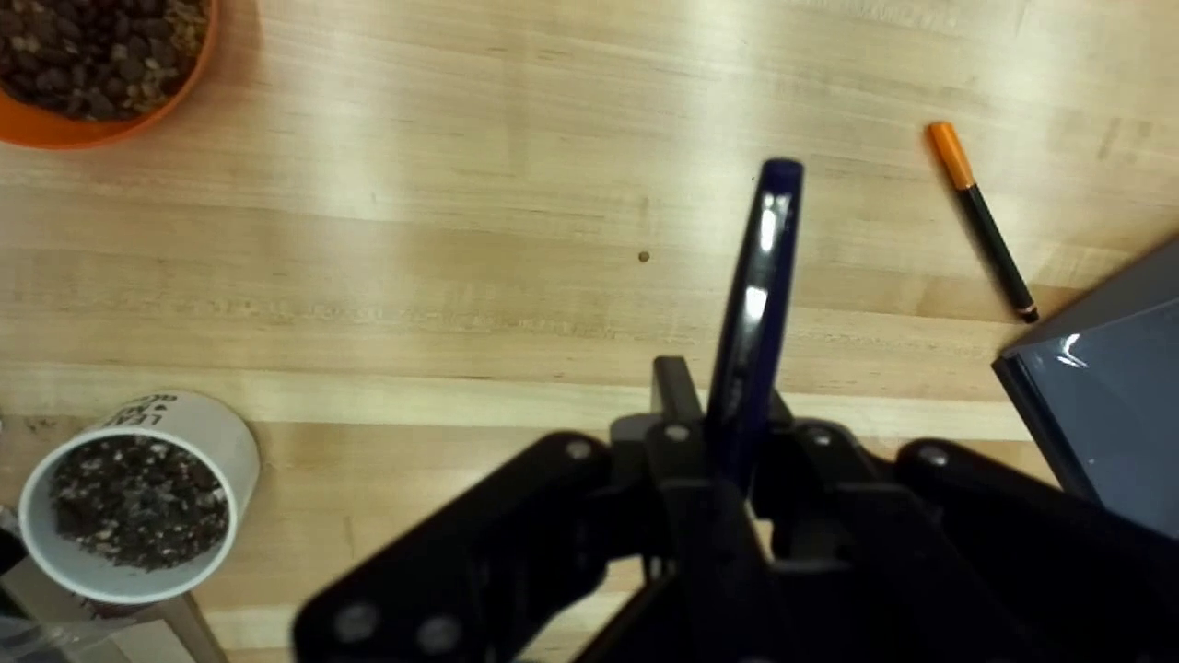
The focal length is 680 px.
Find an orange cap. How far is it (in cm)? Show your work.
Position in the image: (943, 134)
Edge pixels: (938, 123), (966, 187)
Size in the image = √((966 - 938)² + (187 - 123)²) = 70 px
Real size ≈ 4.0 cm
Depth = focal length · real size / size in the image = 680 · 4.0 / 70 = 38.9 cm
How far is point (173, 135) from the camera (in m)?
0.30
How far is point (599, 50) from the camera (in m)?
0.33
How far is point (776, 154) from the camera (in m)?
0.36
